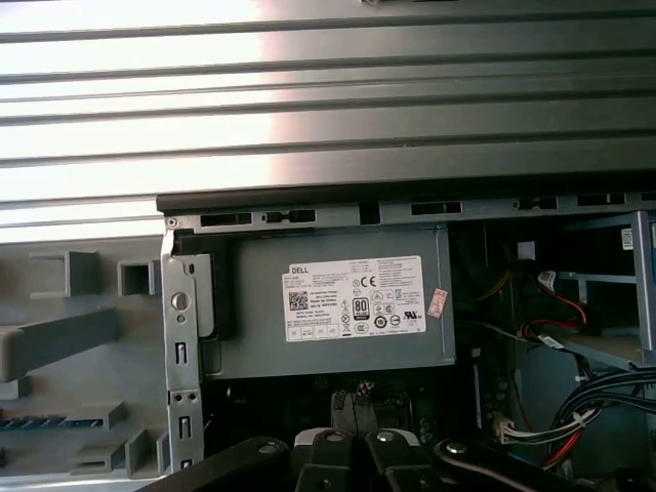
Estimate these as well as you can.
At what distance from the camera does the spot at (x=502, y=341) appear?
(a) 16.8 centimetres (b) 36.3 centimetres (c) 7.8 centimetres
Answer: b
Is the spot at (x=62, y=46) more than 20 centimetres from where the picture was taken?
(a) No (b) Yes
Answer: b
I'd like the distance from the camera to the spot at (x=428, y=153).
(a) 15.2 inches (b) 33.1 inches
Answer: a
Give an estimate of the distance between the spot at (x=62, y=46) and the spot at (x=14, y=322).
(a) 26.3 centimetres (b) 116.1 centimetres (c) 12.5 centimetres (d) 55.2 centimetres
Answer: a
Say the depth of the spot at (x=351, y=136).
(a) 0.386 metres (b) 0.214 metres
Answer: a
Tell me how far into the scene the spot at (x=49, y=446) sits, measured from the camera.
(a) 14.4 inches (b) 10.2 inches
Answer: a
